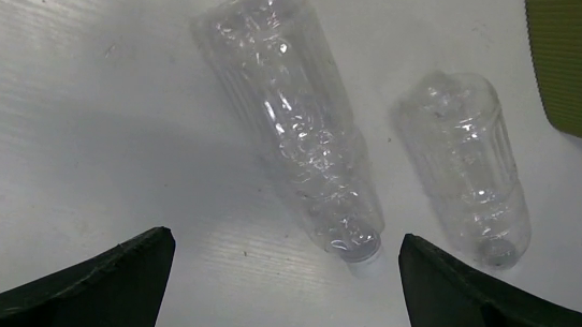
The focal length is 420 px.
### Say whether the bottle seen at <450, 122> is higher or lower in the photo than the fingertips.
higher

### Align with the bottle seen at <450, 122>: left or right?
right

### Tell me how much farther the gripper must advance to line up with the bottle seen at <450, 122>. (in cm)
18 cm

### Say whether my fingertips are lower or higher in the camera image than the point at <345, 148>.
lower

